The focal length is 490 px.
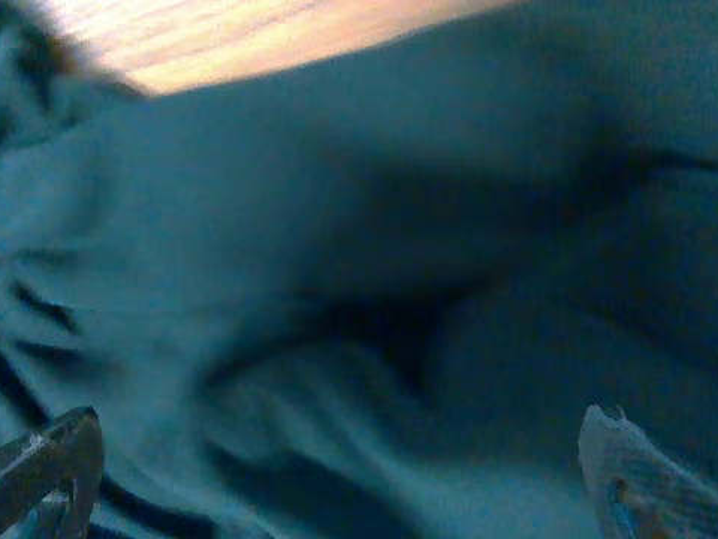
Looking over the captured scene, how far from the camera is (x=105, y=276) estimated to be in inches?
8.36

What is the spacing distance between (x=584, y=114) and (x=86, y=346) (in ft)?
0.75

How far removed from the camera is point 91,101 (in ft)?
0.74

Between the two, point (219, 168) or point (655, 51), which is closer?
point (655, 51)

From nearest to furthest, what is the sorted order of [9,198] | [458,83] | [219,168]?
[458,83] → [219,168] → [9,198]

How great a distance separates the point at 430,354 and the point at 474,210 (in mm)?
57

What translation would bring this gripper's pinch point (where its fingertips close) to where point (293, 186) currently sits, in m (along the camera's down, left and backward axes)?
(-0.068, 0.022, -0.102)

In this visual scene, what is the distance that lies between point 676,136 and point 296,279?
14.7 centimetres

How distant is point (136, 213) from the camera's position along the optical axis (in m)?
0.21

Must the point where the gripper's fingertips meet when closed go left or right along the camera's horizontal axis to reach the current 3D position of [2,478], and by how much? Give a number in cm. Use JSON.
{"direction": "left", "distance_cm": 4.6}

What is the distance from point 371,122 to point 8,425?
0.21 metres

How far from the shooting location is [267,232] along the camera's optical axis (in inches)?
7.75

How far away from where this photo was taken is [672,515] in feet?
0.24

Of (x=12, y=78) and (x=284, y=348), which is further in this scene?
(x=12, y=78)

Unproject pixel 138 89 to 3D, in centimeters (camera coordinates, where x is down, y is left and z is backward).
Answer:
(-8.4, 10.3, -22.1)

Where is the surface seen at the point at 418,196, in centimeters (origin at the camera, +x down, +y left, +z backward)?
(-2.8, -2.3, -18.8)

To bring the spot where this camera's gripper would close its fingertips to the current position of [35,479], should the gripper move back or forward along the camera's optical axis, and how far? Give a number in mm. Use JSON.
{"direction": "back", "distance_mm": 22}

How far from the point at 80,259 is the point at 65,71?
9.7 centimetres

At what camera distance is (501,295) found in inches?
7.25

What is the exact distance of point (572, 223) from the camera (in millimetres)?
181

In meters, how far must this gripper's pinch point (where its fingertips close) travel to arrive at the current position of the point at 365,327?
0.10

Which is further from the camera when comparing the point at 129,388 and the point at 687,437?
the point at 129,388

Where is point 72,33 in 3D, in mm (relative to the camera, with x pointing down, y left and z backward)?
(-119, 144, -235)

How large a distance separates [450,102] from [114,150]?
5.83 inches

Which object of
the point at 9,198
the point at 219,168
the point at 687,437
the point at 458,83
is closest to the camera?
the point at 687,437

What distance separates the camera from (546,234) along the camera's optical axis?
0.18 metres

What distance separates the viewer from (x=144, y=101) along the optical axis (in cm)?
21.5
